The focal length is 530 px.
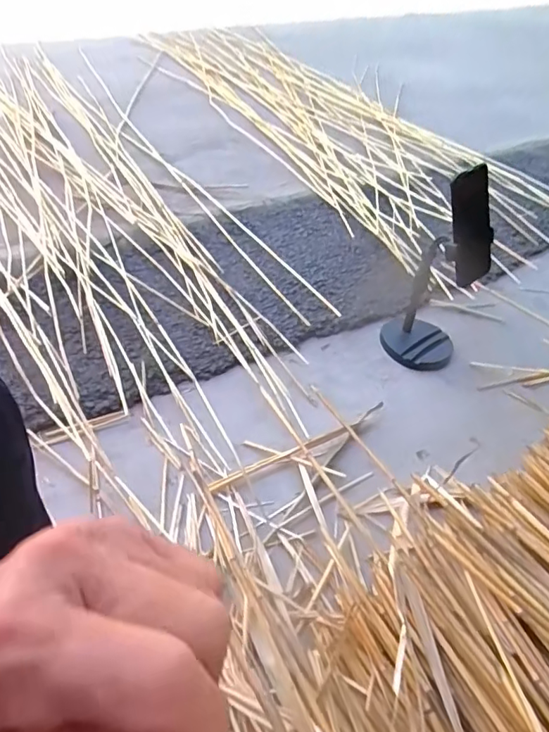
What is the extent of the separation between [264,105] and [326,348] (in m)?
1.233

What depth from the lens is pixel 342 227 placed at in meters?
1.190

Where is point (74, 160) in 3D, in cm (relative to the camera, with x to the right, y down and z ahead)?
(-54.7, -56.5, 144.3)

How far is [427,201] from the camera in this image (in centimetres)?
121.5

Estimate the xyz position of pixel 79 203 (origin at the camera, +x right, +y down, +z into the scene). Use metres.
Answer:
(-0.470, -0.394, 1.271)

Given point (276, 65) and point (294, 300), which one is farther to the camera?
point (276, 65)

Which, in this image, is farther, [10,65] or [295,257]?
[10,65]

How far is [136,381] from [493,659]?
0.594 meters

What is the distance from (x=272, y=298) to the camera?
3.284 feet

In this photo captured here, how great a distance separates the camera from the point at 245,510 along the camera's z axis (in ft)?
2.238

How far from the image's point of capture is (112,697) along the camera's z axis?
0.114 metres

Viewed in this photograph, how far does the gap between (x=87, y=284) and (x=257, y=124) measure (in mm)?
1004

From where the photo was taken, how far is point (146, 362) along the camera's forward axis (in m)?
0.869

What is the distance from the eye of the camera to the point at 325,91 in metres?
1.921

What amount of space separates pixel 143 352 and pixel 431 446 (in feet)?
1.592

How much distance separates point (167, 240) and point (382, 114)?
1.122 meters

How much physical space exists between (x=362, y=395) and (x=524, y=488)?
316mm

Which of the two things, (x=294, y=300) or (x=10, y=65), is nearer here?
(x=294, y=300)

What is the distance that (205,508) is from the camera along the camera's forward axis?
0.686 m

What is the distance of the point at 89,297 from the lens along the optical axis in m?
0.908

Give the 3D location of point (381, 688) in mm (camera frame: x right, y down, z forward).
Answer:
(103, 312, 508)

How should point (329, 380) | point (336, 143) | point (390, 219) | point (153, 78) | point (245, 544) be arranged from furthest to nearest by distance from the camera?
point (153, 78) > point (336, 143) > point (390, 219) > point (329, 380) > point (245, 544)

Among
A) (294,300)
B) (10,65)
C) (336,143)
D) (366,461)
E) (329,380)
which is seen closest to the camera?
(366,461)
